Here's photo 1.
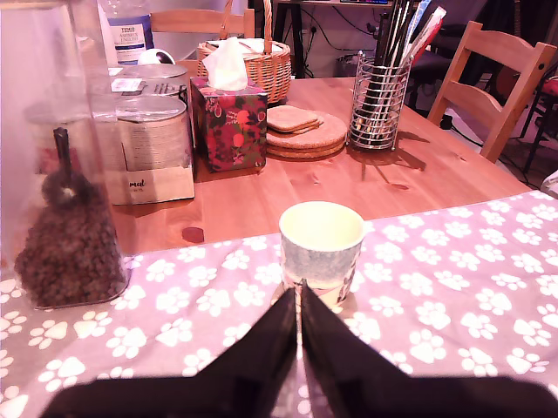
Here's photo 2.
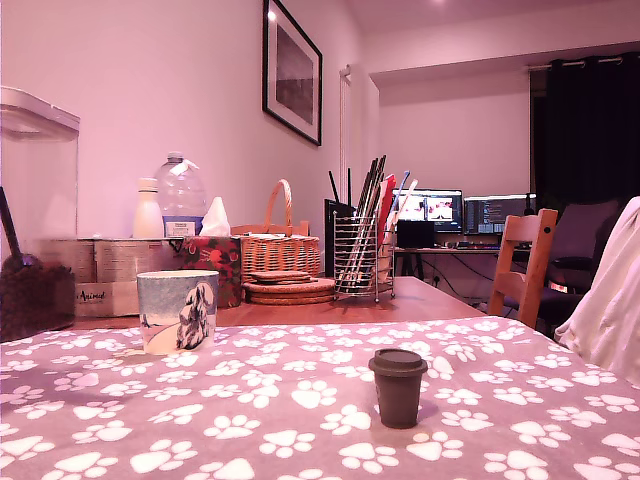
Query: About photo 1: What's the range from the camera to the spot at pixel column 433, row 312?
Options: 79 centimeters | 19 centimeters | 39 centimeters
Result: 39 centimeters
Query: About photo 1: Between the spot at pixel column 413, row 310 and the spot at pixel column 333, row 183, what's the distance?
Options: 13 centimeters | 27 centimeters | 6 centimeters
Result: 27 centimeters
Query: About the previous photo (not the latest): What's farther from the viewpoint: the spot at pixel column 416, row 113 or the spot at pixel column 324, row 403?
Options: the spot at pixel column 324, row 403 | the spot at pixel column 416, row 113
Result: the spot at pixel column 416, row 113
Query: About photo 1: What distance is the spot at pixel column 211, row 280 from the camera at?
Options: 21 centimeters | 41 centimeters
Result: 41 centimeters
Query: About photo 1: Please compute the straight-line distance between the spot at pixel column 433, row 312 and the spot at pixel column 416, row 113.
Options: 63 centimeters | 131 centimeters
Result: 63 centimeters
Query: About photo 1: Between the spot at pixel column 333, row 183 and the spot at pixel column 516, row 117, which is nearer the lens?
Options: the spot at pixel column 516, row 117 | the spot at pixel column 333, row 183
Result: the spot at pixel column 333, row 183
